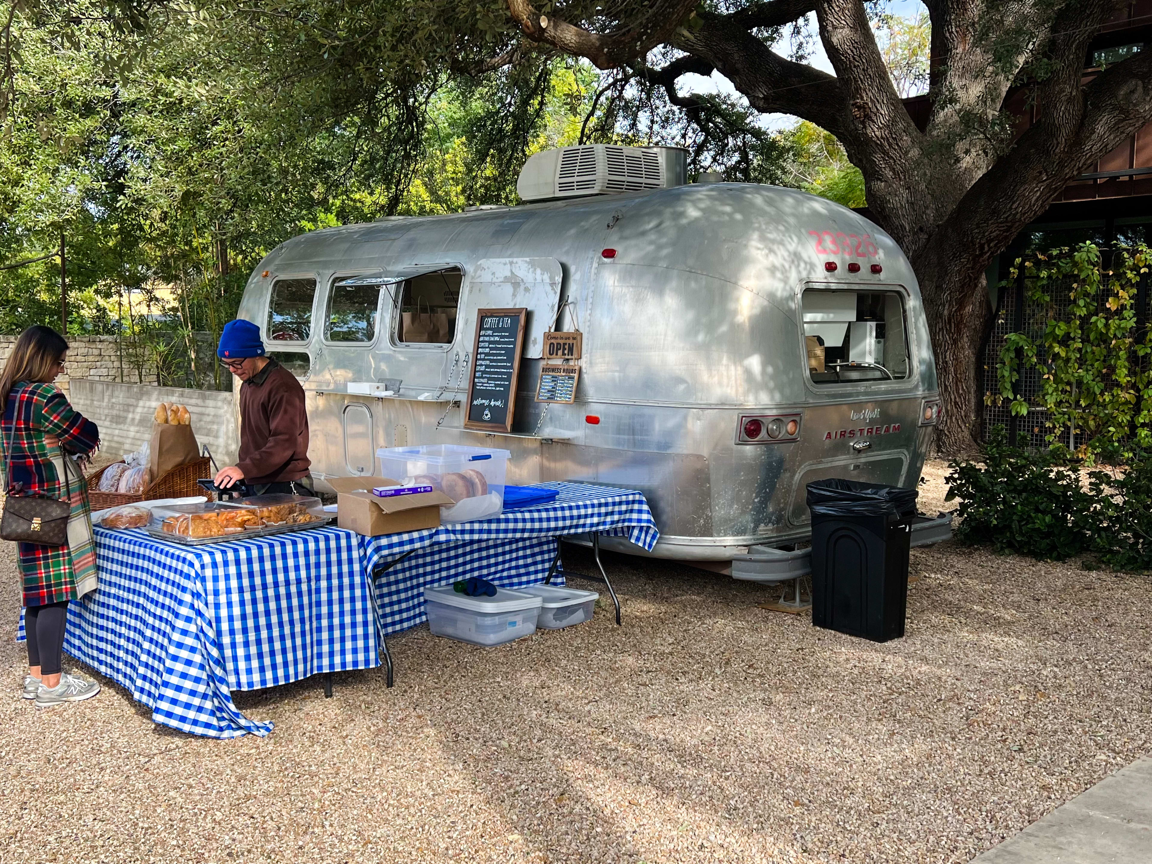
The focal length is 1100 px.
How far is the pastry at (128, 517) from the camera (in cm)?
523.0
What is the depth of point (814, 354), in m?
6.562
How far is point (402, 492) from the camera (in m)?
5.125
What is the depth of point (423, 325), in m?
7.590
